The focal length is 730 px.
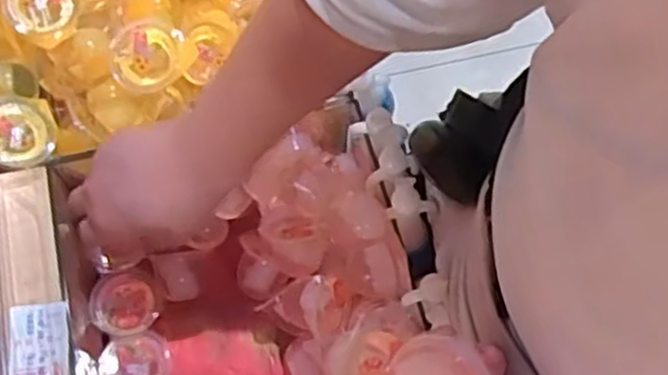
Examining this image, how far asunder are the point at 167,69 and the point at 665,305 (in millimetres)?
411

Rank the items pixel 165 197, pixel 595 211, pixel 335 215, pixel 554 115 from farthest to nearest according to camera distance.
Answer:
pixel 335 215, pixel 165 197, pixel 554 115, pixel 595 211

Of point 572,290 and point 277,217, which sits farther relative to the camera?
point 277,217

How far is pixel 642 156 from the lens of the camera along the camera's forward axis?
0.270 metres

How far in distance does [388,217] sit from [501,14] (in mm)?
202

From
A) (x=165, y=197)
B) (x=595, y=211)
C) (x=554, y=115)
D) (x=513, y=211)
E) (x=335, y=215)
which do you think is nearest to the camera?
(x=595, y=211)

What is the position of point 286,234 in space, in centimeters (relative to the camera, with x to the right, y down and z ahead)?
(-3.6, 3.6, 55.3)

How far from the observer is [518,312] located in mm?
365

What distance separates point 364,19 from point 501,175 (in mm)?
112

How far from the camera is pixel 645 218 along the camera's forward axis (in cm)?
27.0

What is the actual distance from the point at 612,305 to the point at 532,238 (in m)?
0.064

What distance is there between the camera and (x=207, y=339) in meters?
0.608

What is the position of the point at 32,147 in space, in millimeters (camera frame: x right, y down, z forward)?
(-229, -31, 560)

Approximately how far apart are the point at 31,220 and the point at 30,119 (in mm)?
79

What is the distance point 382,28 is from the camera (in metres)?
0.399

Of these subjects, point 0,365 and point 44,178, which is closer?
point 0,365

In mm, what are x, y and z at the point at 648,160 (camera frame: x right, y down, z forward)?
(115, -10, 268)

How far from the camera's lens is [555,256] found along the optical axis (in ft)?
1.062

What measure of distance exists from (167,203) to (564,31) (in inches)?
11.10

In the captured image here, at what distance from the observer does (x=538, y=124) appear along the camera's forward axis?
0.354 metres

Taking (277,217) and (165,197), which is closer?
(165,197)

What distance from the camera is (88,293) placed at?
0.595 meters

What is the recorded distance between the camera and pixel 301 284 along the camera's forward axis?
0.558m
